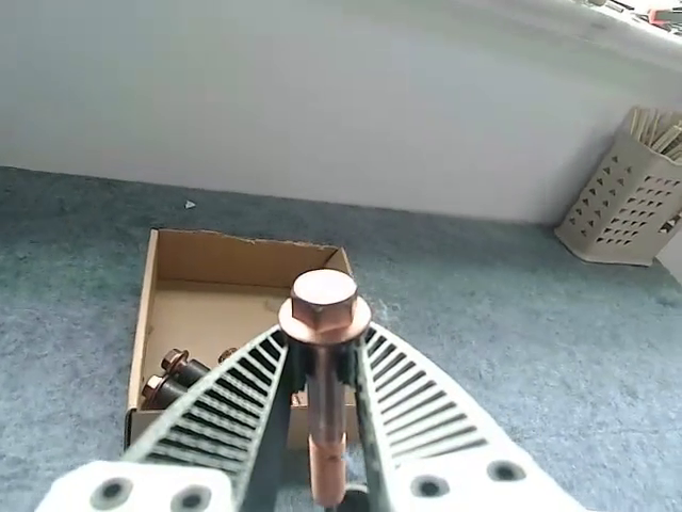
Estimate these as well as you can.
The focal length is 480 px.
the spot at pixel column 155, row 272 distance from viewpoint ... 35.4cm
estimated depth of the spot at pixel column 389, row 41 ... 44.6cm
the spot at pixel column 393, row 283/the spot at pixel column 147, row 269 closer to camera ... the spot at pixel column 147, row 269
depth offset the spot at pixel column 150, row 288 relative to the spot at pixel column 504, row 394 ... -8.8cm
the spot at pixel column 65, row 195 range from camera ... 43.1cm
